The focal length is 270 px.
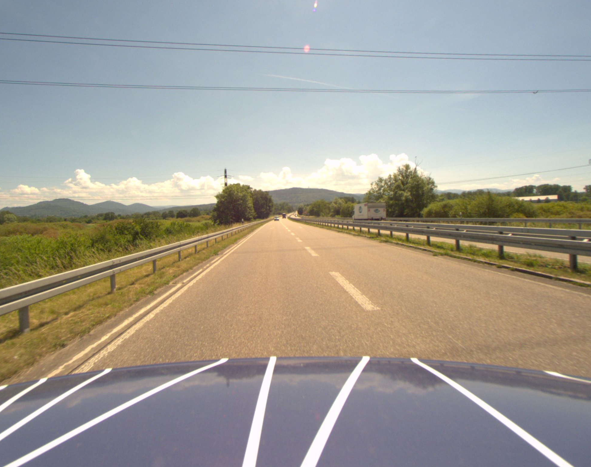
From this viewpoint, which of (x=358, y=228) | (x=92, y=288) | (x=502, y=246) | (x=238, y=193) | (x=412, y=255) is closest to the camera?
(x=92, y=288)

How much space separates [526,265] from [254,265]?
7.81m

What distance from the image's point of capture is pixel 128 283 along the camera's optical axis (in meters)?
6.97

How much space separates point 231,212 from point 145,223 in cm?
2862

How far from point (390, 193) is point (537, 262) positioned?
64.5 metres

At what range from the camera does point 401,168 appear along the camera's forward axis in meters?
65.0

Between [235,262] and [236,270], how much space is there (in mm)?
1425

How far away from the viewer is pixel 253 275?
783 cm

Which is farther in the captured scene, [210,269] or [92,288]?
[210,269]

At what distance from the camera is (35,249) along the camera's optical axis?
14.5 meters

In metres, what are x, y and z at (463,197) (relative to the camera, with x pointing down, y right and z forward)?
(-5.74, 25.71, 44.63)

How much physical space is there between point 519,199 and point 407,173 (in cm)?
2353

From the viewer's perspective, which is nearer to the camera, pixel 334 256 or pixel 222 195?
pixel 334 256

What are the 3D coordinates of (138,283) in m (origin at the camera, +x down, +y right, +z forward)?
(1.28, -4.03, 6.74)

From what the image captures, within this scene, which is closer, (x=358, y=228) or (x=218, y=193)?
(x=358, y=228)

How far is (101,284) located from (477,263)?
9.78 m

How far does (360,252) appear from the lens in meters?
12.0

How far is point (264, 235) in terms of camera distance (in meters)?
24.0

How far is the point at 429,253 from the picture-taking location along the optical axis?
10951 millimetres

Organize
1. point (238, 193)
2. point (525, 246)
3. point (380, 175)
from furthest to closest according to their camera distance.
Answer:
point (380, 175) → point (238, 193) → point (525, 246)

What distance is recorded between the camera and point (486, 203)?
42.0 m

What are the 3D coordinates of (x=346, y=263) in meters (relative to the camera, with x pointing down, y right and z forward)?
(1.00, 1.63, 9.36)

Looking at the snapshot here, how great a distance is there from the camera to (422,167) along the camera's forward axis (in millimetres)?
65128
